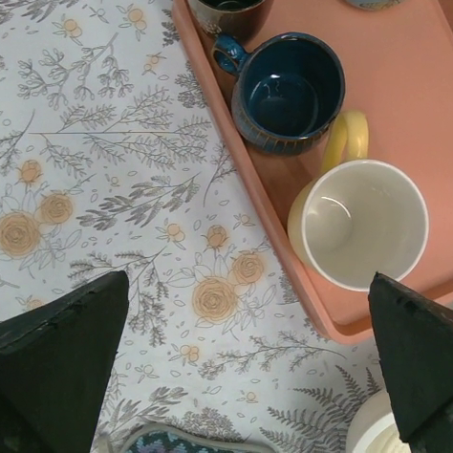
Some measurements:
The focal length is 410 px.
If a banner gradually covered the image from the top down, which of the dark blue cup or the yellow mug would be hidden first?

the dark blue cup

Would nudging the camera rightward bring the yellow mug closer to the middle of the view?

yes

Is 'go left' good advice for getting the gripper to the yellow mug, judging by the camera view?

no

